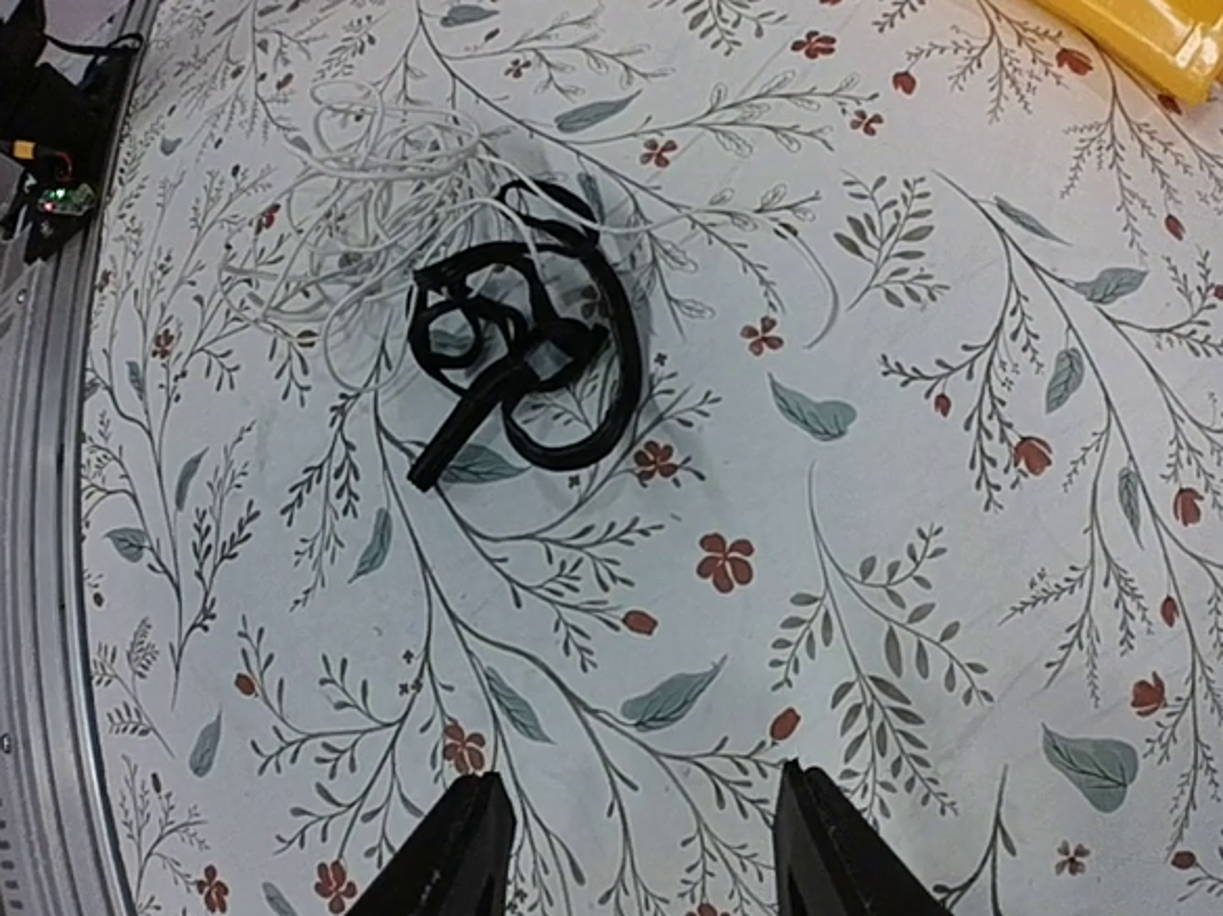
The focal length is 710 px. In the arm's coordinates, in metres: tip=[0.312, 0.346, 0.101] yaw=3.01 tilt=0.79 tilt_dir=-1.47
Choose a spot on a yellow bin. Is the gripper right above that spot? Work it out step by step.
Yellow bin: pixel (1180, 9)
Where the gripper would land: (717, 739)
Gap right in the picture ~ 0.186 m
Gap up in the picture ~ 0.206 m
Picture right, in the arm's axes = (cos(yaw), sin(yaw)) = (cos(3.01), sin(3.01)) = (-0.991, 0.131)
Picture up, in the arm's axes = (-sin(yaw), cos(yaw)) = (-0.131, -0.991)
Move = gap right * picture right + gap up * picture up = 0.186 * (-0.991, 0.131) + 0.206 * (-0.131, -0.991) = (-0.211, -0.180) m
New position = tip + move = (0.312, 0.346) + (-0.211, -0.180) = (0.101, 0.166) m
Length of the move = sqrt((-0.211)**2 + (-0.180)**2) = 0.277 m
Lined up (within 0.02 m)? 0.277 >= 0.02, so no
